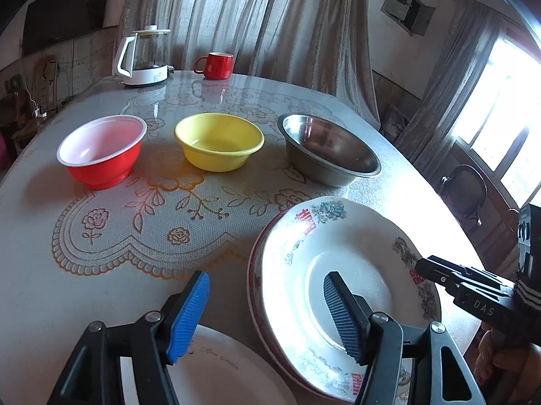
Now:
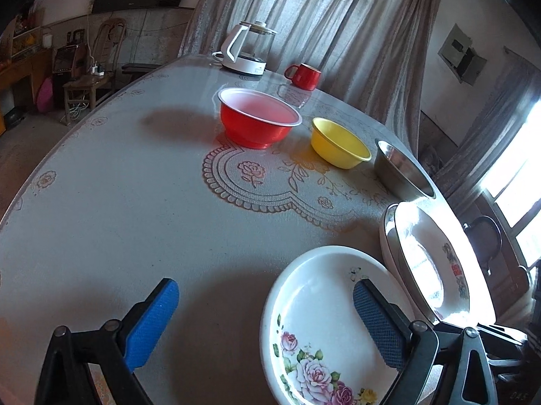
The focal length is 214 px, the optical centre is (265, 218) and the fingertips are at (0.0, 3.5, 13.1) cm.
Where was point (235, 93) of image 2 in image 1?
[80, 132]
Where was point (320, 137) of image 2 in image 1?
[182, 144]
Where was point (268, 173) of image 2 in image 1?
[111, 218]
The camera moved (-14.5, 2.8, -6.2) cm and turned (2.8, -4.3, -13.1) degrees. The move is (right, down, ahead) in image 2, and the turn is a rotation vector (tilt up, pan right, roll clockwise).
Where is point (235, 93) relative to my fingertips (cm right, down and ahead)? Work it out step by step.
Same point in image 1: (80, 132)
Lens distortion: too large to triangulate
Depth by eye ≈ 26.8 cm
Right of the camera ≈ -4.4 cm
Down from the camera ≈ -18.0 cm
From the fingertips = (right, down, depth) - fingertips = (-4.4, -18.0, 26.8) - (0.0, 3.5, 13.1) = (-4.4, -21.5, 13.7) cm
Between the fingers? no
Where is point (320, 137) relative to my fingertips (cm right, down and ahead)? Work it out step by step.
Same point in image 1: (182, 144)
Lens distortion: too large to triangulate
Depth by eye ≈ 30.2 cm
Right of the camera ≈ 8.3 cm
Down from the camera ≈ -12.3 cm
From the fingertips = (right, down, depth) - fingertips = (8.3, -12.3, 30.2) - (0.0, 3.5, 13.1) = (8.3, -15.8, 17.1) cm
Between the fingers? no
